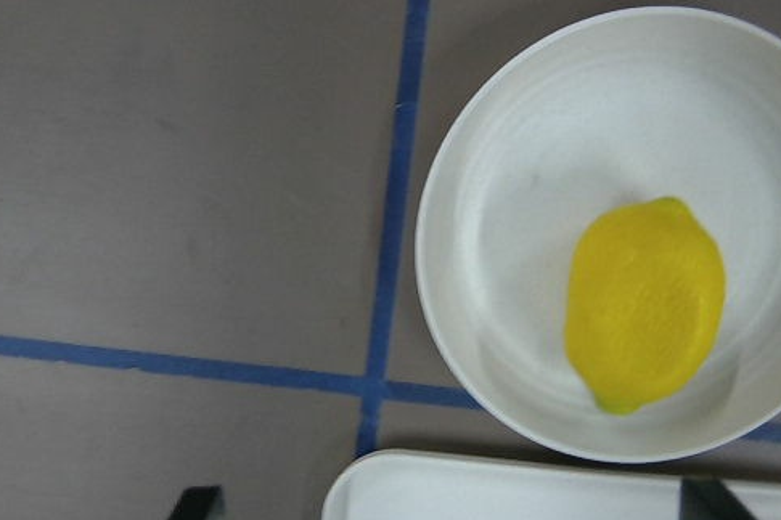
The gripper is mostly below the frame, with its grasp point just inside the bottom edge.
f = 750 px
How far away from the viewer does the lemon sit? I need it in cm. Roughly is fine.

29

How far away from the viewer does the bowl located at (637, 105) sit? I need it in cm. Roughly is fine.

33

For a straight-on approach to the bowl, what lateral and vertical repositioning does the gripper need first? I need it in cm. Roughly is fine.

right: 10 and up: 9

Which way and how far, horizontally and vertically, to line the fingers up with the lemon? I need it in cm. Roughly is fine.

right: 9 and up: 3

